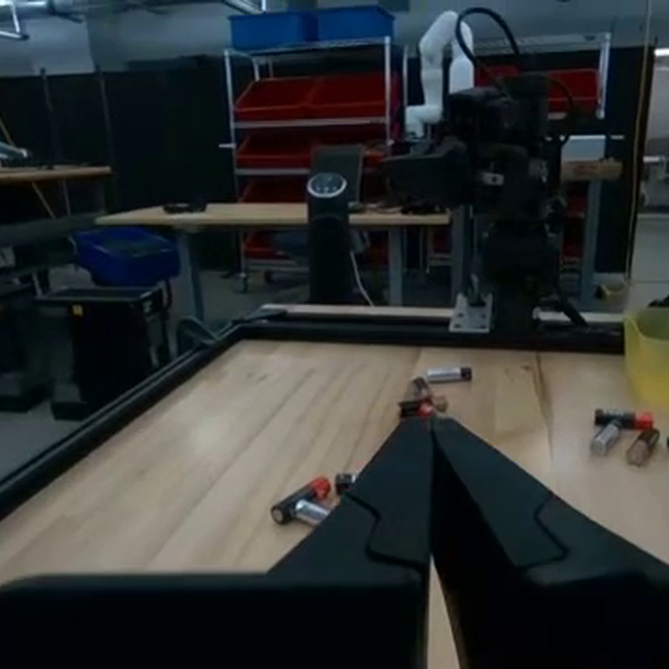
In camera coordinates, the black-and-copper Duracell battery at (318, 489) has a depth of forty-four centimetres.
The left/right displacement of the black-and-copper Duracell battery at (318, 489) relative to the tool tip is five centimetres left.
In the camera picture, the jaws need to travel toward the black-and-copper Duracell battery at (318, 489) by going down.
